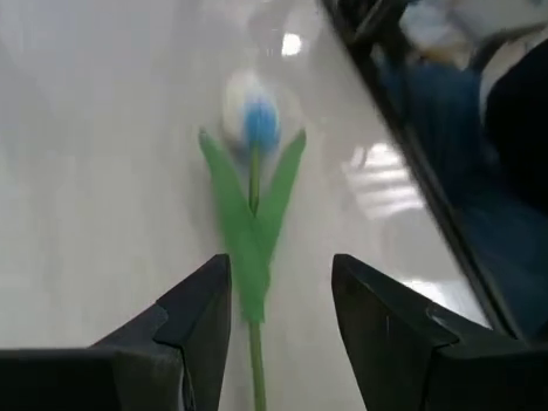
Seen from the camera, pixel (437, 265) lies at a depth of 239 millimeters.
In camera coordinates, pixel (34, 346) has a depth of 136 millimeters.
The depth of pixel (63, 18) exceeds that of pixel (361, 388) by 139 millimeters.
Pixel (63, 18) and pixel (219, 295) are 233 millimeters apart.
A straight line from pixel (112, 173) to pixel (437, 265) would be 196 millimeters long.
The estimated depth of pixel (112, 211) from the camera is 176 millimeters.
